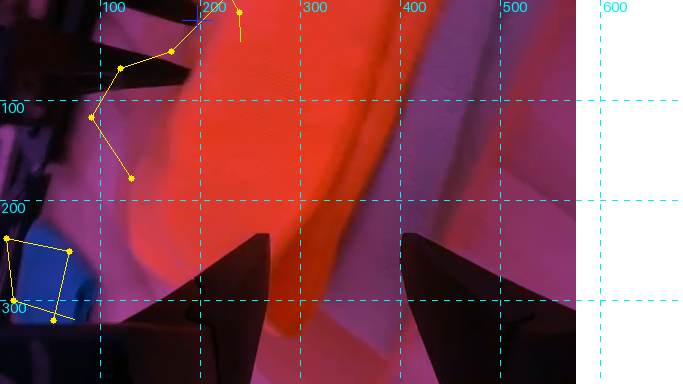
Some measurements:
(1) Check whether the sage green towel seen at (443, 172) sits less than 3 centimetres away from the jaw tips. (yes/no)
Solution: no
